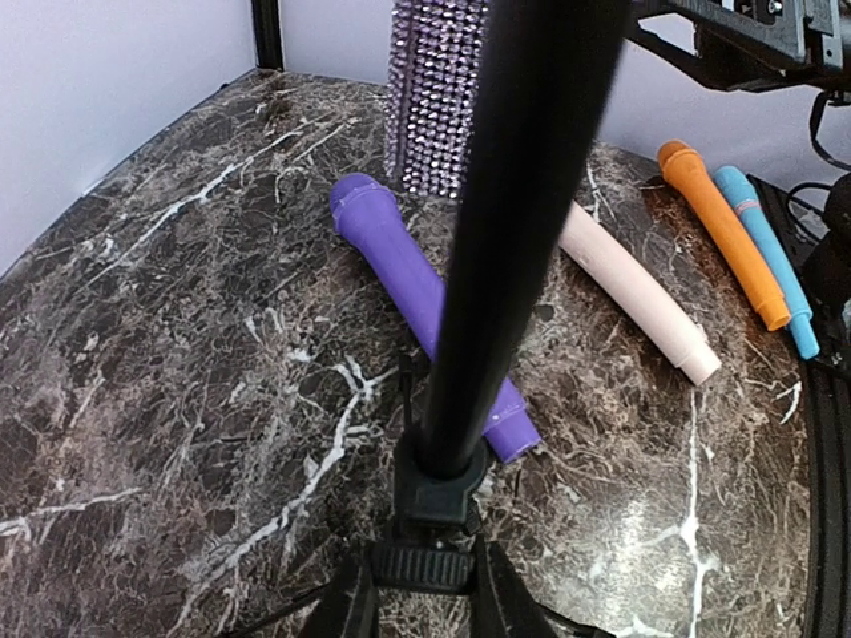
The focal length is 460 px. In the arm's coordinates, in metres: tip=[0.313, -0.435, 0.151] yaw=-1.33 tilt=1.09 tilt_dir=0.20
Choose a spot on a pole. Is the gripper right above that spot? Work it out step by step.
Pole: at (512, 239)
Going straight down, the gripper lands at: (425, 561)
Gap right in the picture ≈ 0.001 m
Gap up in the picture ≈ 0.013 m
Picture right, in the arm's axes = (cos(yaw), sin(yaw)) = (cos(-1.33), sin(-1.33)) = (0.238, -0.971)
Picture up, in the arm's axes = (-sin(yaw), cos(yaw)) = (0.971, 0.238)
Move = gap right × picture right + gap up × picture up = 0.001 × (0.238, -0.971) + 0.013 × (0.971, 0.238) = (0.013, 0.002) m
New position = tip + move = (0.313, -0.435) + (0.013, 0.002) = (0.326, -0.433) m
Length of the move = √(0.013² + 0.002²) = 0.013 m
Lined up (within 0.02 m)? 0.013 < 0.02, so yes
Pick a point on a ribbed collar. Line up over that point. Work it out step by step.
Ribbed collar: at (423, 566)
Going straight down, the gripper lands at: (425, 561)
Gap right in the picture ≈ -0.002 m
Gap up in the picture ≈ -0.004 m
Picture right, in the arm's axes = (cos(yaw), sin(yaw)) = (cos(-1.33), sin(-1.33)) = (0.238, -0.971)
Picture up, in the arm's axes = (-sin(yaw), cos(yaw)) = (0.971, 0.238)
Move = gap right × picture right + gap up × picture up = -0.002 × (0.238, -0.971) + (-0.004) × (0.971, 0.238) = (-0.004, 0.001) m
New position = tip + move = (0.313, -0.435) + (-0.004, 0.001) = (0.309, -0.434) m
Length of the move = √((-0.004)² + 0.001²) = 0.004 m
Lined up to begin with (within 0.02 m)? 0.004 < 0.02, so yes
